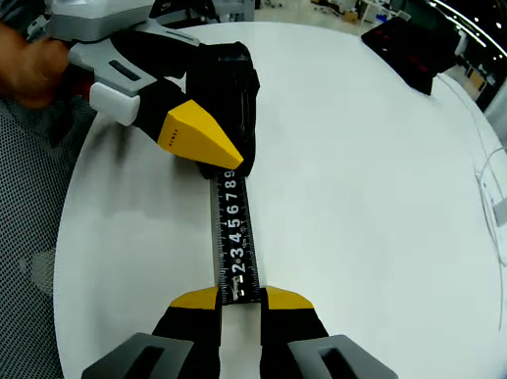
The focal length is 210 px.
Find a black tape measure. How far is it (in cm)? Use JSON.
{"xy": [237, 275], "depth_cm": 11.1}
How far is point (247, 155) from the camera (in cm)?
14.9
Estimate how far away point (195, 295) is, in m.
0.088
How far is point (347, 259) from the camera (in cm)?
13.1
